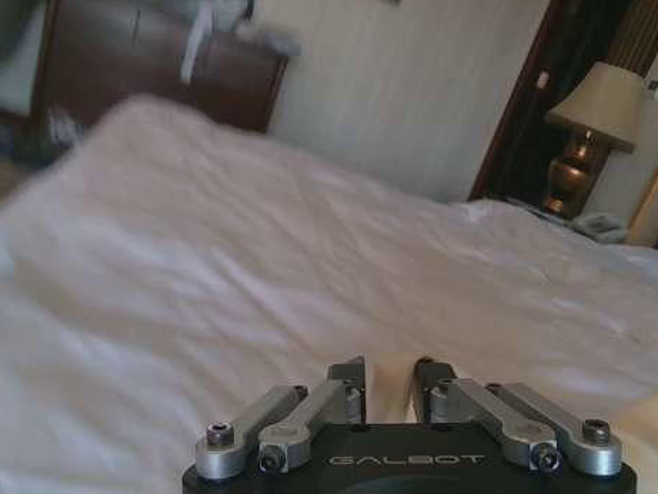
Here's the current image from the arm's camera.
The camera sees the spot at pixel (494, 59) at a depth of 371.7 cm.
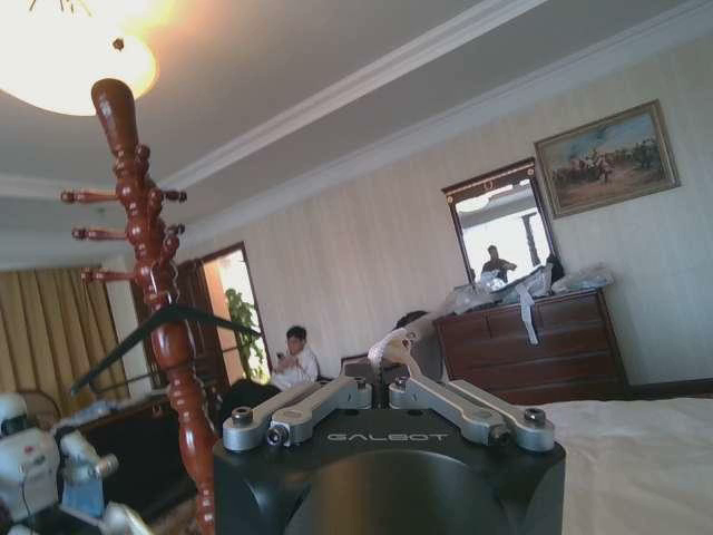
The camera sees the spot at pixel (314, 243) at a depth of 444.9 cm.
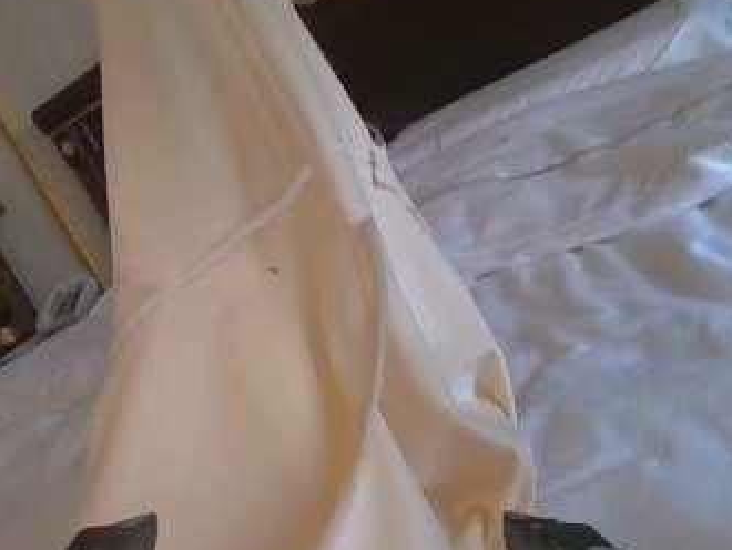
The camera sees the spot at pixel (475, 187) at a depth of 110.9 cm.
